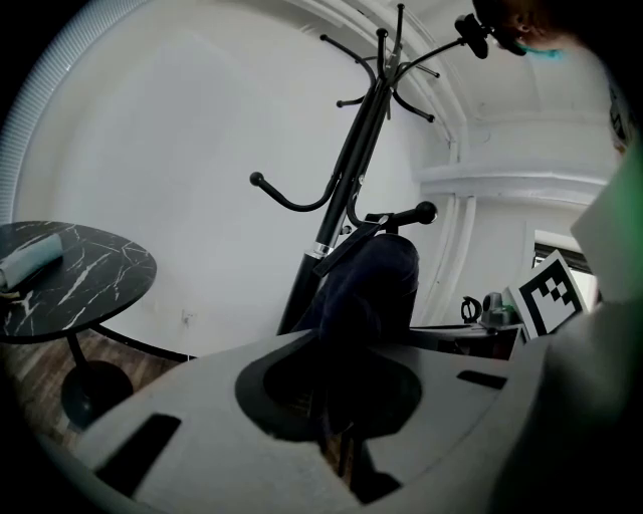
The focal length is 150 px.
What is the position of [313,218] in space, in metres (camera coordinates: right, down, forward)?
(-0.047, -0.224, 0.877)

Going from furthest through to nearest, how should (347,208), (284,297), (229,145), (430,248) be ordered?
(430,248) > (284,297) > (229,145) > (347,208)

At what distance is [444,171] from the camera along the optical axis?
1.037m

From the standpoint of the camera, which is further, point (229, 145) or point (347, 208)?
point (229, 145)

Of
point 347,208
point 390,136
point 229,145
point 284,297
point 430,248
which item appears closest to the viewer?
point 347,208

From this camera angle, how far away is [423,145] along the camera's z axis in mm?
1230

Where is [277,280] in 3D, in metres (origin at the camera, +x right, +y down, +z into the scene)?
(-0.257, 0.143, 0.856)

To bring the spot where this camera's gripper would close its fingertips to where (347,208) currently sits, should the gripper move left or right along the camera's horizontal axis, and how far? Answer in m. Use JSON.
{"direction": "right", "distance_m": 0.027}

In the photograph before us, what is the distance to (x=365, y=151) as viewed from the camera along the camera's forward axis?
0.666 ft

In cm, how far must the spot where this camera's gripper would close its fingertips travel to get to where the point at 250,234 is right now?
74.9

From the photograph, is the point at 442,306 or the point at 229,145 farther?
the point at 442,306

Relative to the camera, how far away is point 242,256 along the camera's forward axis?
74.0 centimetres

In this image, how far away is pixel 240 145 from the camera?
607 mm

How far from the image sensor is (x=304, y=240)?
34.73 inches

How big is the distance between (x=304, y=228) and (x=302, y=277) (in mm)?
677

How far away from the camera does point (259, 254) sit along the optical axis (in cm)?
77.9

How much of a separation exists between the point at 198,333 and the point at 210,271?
409 mm

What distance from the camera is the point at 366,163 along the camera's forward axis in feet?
0.670

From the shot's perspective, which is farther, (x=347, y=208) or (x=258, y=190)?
(x=258, y=190)

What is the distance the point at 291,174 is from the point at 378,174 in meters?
0.681

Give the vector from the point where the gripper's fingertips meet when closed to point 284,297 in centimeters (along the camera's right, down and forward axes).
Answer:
(-23.6, 20.2, 78.8)

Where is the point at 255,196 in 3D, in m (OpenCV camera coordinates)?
(-0.337, -0.306, 0.706)

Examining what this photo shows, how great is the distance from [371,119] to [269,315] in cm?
99.5

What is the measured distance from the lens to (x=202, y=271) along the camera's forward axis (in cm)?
65.7

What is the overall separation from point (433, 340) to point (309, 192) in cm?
86.6

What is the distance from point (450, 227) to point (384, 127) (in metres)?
1.065

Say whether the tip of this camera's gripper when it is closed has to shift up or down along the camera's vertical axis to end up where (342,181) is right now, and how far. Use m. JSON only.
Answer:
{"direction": "up", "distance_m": 0.166}
